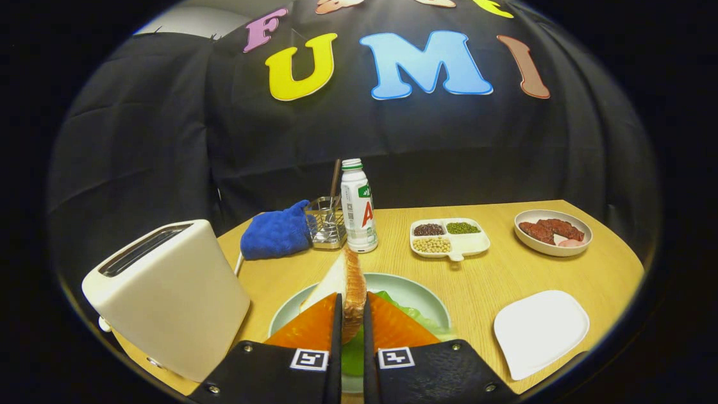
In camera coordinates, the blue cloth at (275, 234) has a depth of 40 cm.
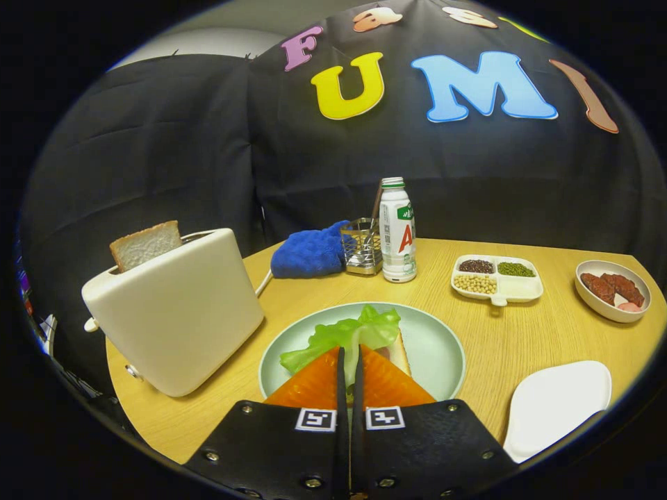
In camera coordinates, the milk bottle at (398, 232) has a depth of 36 cm.
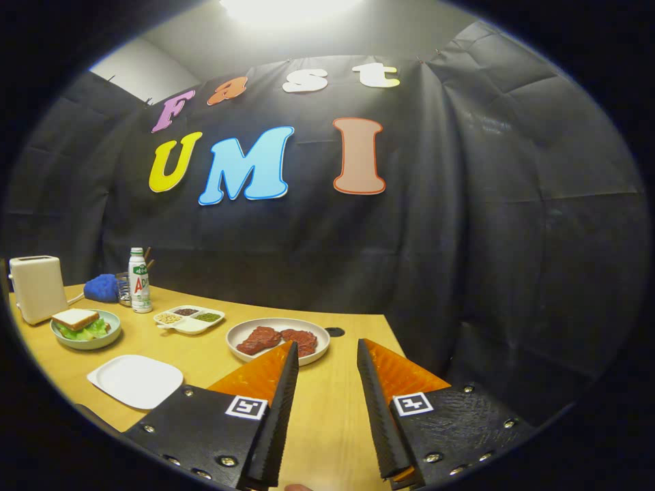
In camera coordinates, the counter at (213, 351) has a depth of 34 cm.
